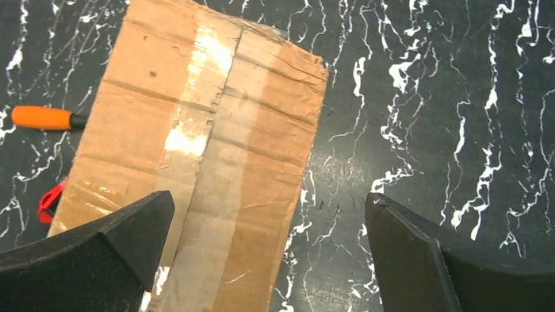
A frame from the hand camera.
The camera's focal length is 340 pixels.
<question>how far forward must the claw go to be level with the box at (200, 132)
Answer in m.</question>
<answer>0.059 meters or so.</answer>
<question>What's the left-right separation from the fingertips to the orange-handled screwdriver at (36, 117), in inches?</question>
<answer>10.8 inches left.</answer>
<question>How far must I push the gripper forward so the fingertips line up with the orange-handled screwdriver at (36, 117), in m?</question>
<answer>That'd be 0.212 meters.</answer>
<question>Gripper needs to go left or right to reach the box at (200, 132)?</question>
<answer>Should be left.</answer>
